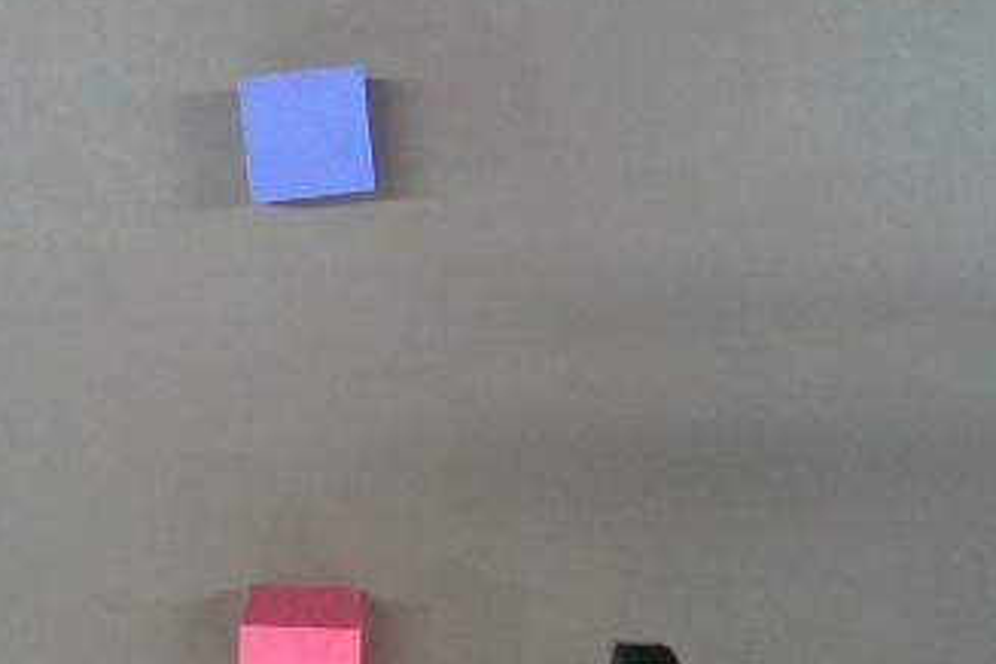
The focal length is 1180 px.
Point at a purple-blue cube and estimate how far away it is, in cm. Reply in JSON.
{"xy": [309, 138], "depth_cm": 56.8}
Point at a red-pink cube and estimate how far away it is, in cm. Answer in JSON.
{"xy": [303, 632], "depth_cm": 58.3}
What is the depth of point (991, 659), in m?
0.642
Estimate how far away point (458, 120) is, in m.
0.624
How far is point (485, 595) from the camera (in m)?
0.641
